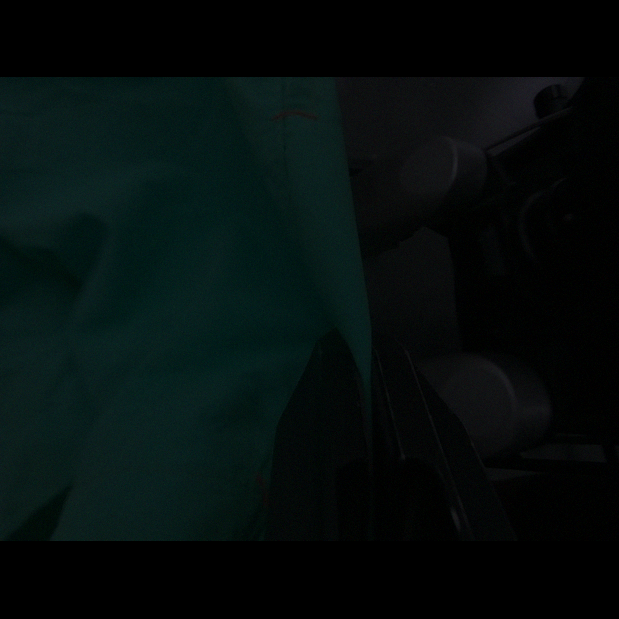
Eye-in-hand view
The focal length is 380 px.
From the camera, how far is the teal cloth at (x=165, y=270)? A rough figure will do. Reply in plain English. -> I'd estimate 11 centimeters.
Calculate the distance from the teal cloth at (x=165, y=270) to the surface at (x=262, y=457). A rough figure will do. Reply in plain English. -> Around 6 centimeters, point to point.
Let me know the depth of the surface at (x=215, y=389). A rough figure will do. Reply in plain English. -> Looks like 9 centimeters.
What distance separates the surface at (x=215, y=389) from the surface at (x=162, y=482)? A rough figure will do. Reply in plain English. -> approx 2 centimeters
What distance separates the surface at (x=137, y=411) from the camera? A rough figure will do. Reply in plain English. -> Approximately 9 centimeters.
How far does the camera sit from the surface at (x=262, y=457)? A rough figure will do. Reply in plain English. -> Roughly 8 centimeters.
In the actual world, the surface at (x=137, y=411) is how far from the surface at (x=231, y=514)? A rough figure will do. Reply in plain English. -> 3 centimeters
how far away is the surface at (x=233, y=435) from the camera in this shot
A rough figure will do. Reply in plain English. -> The depth is 8 centimeters.
